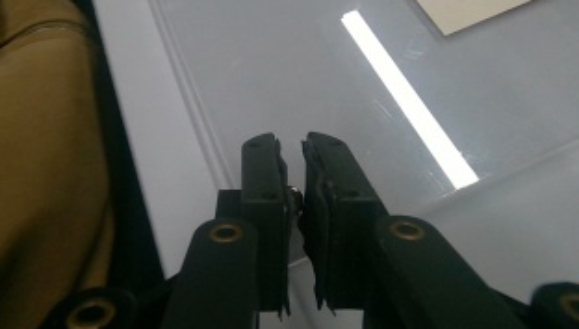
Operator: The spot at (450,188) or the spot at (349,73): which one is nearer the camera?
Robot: The spot at (450,188).
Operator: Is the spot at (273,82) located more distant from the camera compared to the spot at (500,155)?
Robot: Yes.
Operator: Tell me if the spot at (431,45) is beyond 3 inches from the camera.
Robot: Yes.
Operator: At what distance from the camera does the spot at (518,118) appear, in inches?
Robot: About 6.6 inches.
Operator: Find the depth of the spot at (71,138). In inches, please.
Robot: About 7.3 inches.
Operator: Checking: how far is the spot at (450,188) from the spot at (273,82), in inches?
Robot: About 3.4 inches.
